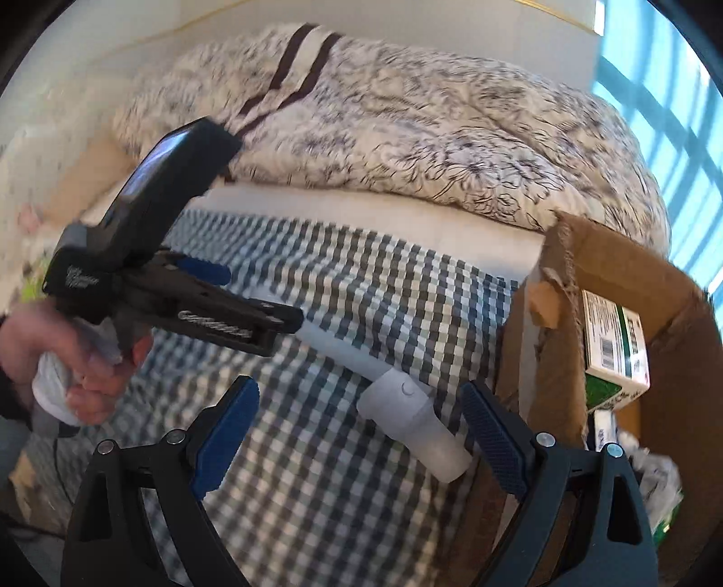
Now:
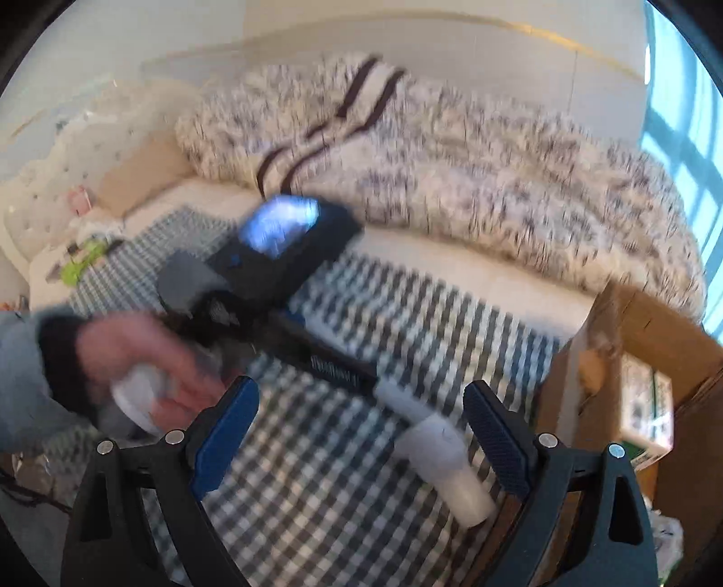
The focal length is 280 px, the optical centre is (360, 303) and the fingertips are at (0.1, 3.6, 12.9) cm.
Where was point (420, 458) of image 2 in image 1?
[386, 417]
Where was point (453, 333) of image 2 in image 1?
[403, 285]
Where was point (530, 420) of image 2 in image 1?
[495, 366]
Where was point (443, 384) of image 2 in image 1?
[399, 337]
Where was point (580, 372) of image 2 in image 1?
[533, 307]
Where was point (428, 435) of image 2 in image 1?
[389, 391]
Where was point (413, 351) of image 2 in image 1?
[364, 308]
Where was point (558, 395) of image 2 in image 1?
[519, 337]
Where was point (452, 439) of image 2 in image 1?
[415, 393]
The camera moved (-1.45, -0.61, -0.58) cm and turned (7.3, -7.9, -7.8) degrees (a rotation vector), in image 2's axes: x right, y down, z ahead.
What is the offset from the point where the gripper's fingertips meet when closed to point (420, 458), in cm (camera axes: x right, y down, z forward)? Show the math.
Same point in image 1: (386, 417)
Lens distortion: too large to triangulate
Depth ≈ 17.3 cm
Right of the camera ≈ 4.2 cm
Down from the camera ≈ 11.0 cm
From the fingertips = (right, down, depth) − fingertips = (4.2, 11.0, 17.3) − (0.1, 3.6, 12.9) = (4.1, 7.4, 4.4) cm
Between the fingers? no
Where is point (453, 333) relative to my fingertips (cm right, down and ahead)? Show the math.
Same point in image 1: (403, 285)
Lens distortion: too large to triangulate
Depth ≈ 28.4 cm
Right of the camera ≈ 9.8 cm
Down from the camera ≈ 3.2 cm
From the fingertips = (right, down, depth) − fingertips = (9.8, 3.2, 28.4) − (0.1, 3.6, 12.9) = (9.7, -0.4, 15.5) cm
Between the fingers? no
